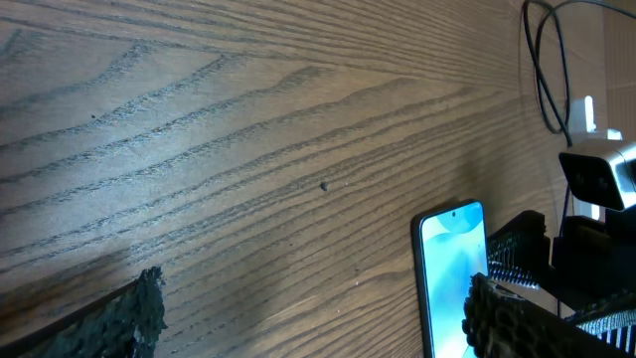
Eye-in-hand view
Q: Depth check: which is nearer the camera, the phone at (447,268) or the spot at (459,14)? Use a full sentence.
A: In the comparison between the phone at (447,268) and the spot at (459,14), the closer to the camera is the phone at (447,268).
